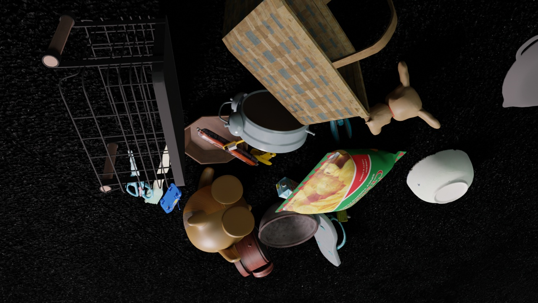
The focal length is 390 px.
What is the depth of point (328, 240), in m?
0.990
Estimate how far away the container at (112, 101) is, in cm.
55.3
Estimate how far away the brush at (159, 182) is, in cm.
77.9
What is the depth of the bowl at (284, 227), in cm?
93.9
